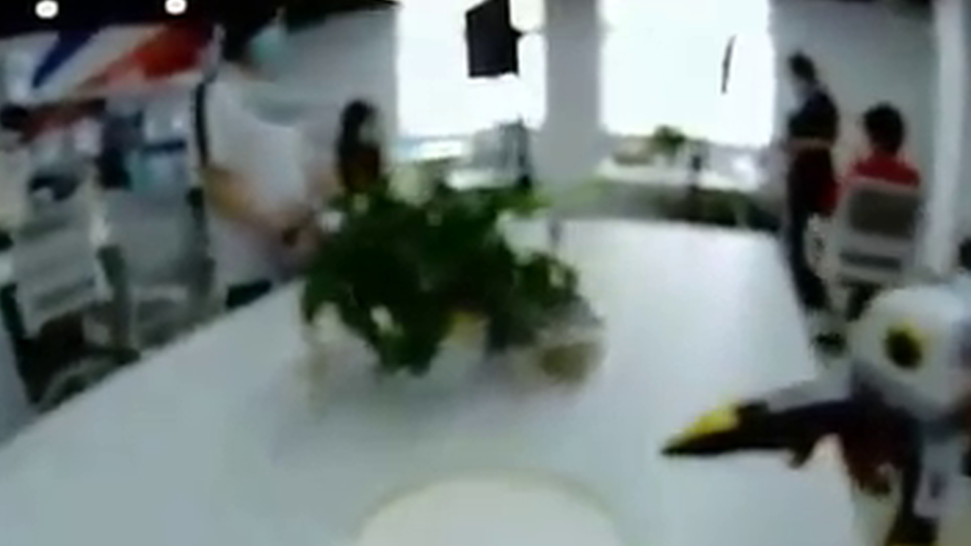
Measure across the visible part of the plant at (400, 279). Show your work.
Actual span ≈ 38.1 cm
Edge pixels: (307, 279), (575, 279)
Span in pixels = 575 − 307 = 268 px
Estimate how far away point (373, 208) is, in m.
0.781
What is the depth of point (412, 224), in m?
0.751
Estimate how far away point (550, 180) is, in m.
5.622
